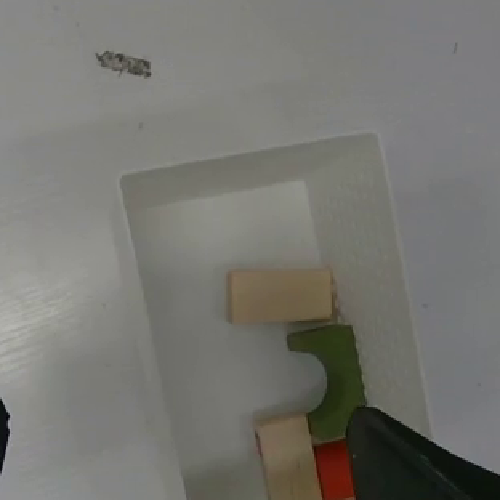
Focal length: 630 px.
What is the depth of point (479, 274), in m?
0.397
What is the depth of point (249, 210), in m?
0.372
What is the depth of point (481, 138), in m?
0.394
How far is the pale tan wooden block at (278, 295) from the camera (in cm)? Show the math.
Physical span ≈ 6.0 cm
Opposite edges: (227, 296), (332, 294)
Span in the image = √((332 - 227)² + (296 - 294)²) = 105 px
Distance = focal length · physical span / span in the image = 630 · 6.0 / 105 = 36.0 cm
